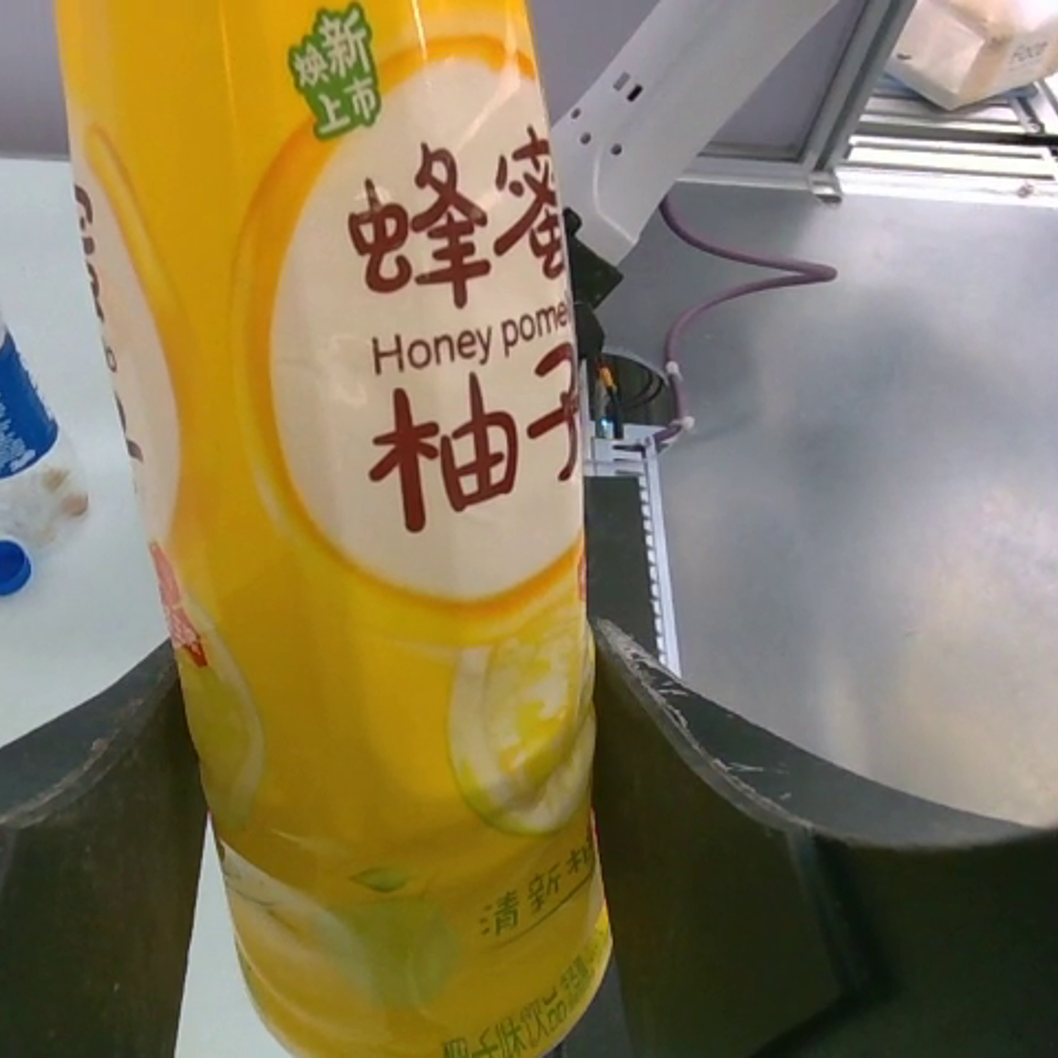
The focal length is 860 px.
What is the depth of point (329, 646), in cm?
9.3
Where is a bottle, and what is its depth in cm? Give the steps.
Location: (391, 549)
Edge pixels: (151, 545), (581, 497)
Size in the image = √((581 − 151)² + (545 − 497)²) = 433 px
Real size ≈ 4.9 cm
Distance = focal length × real size / size in the image = 860 × 4.9 / 433 = 9.7 cm
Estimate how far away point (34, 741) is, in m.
0.09
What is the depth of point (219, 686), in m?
0.10
